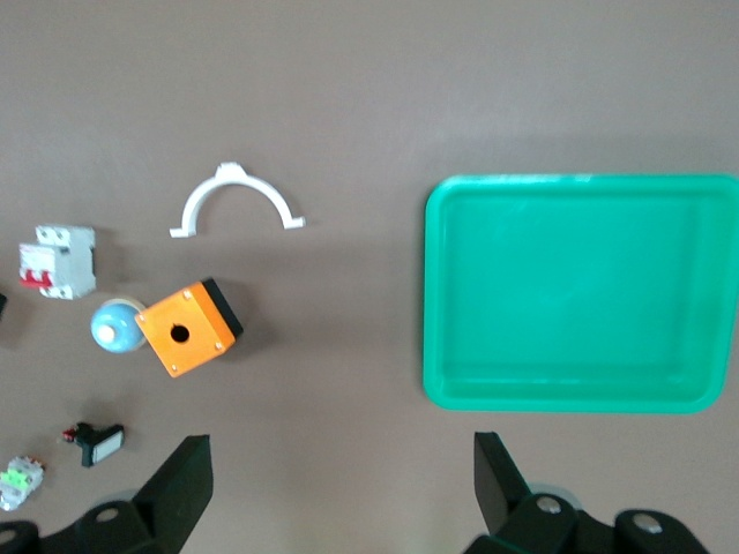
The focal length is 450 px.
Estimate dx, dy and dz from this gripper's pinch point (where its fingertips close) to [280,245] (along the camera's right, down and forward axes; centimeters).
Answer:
(-9.5, -9.8, 35.1)

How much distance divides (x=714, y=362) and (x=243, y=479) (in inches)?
22.93

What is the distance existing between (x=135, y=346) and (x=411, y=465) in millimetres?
368

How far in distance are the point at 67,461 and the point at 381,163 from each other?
0.57 m

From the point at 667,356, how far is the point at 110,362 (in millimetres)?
676

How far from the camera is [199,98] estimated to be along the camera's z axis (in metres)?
0.49

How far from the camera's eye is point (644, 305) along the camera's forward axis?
19.86 inches

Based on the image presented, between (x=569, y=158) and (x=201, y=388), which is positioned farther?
(x=201, y=388)

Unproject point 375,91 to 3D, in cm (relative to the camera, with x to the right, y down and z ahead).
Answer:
(0.4, -20.0, 47.5)

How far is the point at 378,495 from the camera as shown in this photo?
578mm

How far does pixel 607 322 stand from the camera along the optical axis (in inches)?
20.12

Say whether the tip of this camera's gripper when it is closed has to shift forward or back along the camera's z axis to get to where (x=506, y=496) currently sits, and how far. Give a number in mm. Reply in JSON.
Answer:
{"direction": "back", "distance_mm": 50}

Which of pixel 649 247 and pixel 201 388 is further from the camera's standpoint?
pixel 201 388

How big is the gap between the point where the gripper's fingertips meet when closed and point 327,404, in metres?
0.40

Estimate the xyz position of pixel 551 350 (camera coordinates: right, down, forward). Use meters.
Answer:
(0.210, 0.084, 0.522)

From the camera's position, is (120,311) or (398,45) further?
(120,311)

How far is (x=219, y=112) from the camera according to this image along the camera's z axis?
0.49 meters

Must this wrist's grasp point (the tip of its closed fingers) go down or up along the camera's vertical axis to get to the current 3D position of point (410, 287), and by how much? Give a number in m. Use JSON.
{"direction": "up", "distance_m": 0.049}

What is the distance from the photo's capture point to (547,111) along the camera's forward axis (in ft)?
1.54

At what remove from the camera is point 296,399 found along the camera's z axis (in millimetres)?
555

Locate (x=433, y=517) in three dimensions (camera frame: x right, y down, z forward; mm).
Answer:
(80, 312, 580)

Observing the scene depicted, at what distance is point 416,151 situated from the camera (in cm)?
48.6

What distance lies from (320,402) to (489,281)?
25.2 centimetres

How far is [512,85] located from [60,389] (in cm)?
65.6

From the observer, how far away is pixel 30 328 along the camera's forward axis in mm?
554
